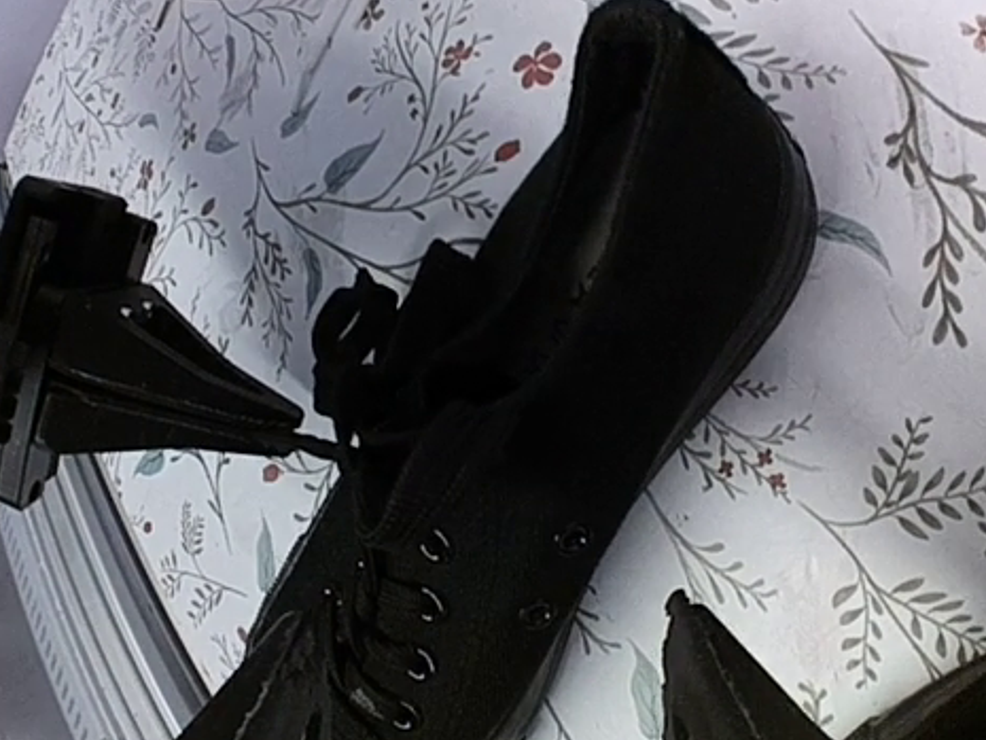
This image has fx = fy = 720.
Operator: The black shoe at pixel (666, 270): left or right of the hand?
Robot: right
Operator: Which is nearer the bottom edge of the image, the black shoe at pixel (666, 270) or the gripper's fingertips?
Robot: The gripper's fingertips are closer to the bottom edge than the black shoe at pixel (666, 270).
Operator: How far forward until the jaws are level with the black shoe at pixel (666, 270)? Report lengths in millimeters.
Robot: I'd say 55 millimeters.
